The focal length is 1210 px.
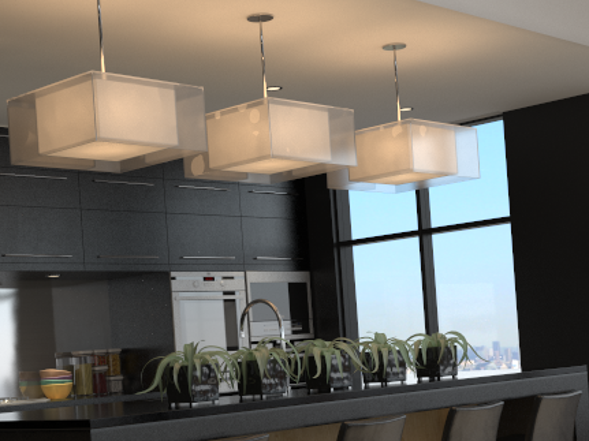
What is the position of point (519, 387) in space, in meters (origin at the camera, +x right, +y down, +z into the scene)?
(1.06, 0.78, 5.61)

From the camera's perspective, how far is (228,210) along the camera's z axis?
8.72 m

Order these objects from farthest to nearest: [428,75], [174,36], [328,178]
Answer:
[428,75] → [328,178] → [174,36]

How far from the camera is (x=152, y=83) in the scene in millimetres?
4589

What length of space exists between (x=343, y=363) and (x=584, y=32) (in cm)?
247

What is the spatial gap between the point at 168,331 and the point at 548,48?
3.27 m

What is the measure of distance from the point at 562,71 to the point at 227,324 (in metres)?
2.98

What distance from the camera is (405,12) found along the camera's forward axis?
558 centimetres

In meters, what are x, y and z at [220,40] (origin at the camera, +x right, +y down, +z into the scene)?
(-0.35, -0.85, 5.82)

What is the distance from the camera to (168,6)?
521cm

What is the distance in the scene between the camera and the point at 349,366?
5.11m

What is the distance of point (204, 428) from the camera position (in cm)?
415

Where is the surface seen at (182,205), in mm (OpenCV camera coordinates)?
(-777, -100, 8402)

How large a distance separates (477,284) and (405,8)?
3.24 m

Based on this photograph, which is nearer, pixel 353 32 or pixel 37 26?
pixel 37 26

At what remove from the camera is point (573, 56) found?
21.9ft

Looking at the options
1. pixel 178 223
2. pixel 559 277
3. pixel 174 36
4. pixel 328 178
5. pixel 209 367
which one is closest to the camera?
pixel 209 367

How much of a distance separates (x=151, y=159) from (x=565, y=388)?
239cm

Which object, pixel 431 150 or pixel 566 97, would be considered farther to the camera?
pixel 566 97

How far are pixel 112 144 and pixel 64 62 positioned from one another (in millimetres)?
1540

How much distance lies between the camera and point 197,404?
4391 mm

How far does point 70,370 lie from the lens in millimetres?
8360

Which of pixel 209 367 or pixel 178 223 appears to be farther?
pixel 178 223
